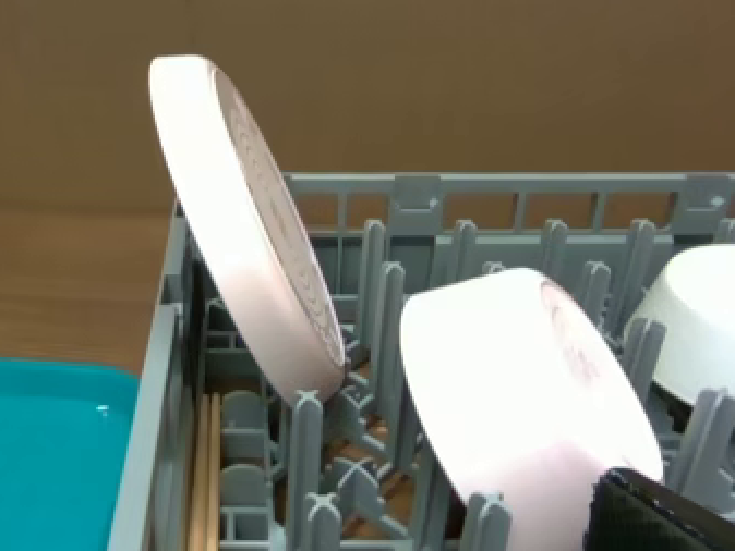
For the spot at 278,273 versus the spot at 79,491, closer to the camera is the spot at 278,273.
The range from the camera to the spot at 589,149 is 60.7 cm.
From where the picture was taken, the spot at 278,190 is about 36.1 cm away.
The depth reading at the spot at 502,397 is 24.9 cm.
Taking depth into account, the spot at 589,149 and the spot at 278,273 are 41.7 cm apart.
